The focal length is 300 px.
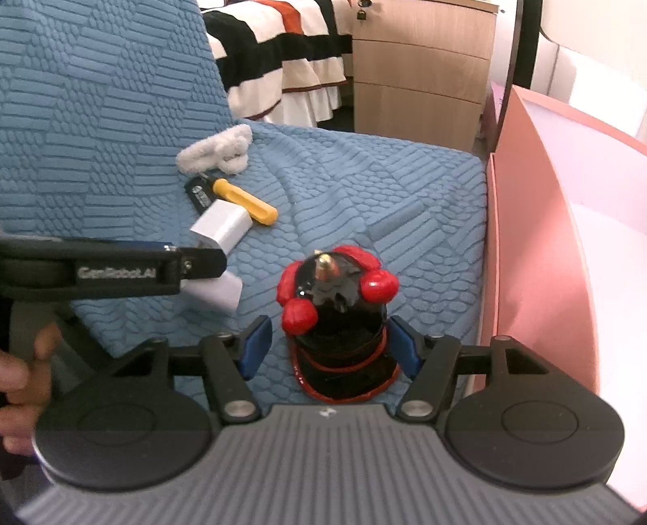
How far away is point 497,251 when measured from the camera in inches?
8.03

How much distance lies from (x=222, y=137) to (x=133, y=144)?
11.3cm

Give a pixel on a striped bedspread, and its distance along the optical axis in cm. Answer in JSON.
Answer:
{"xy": [283, 59], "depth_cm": 56.9}

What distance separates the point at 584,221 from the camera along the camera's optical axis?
257 mm

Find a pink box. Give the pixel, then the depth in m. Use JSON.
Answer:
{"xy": [539, 257], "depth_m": 0.126}

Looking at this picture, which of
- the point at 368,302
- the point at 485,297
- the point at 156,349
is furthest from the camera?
the point at 485,297

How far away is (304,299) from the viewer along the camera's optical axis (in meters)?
0.118

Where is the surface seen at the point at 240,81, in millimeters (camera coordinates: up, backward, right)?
(323, -456, -152)

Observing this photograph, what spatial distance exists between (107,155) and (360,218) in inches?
11.43

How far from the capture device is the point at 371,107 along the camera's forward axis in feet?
2.902

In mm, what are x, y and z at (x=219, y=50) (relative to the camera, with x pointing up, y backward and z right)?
(370, -409, -186)

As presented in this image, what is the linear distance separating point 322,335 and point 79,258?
0.099 meters

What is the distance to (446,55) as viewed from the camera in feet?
2.113

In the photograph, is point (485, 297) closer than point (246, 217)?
Yes

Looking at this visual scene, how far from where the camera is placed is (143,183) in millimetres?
310

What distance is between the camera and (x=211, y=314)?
8.96 inches

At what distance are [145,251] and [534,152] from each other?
0.229 m

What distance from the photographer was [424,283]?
8.86 inches

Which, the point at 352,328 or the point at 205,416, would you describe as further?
the point at 352,328
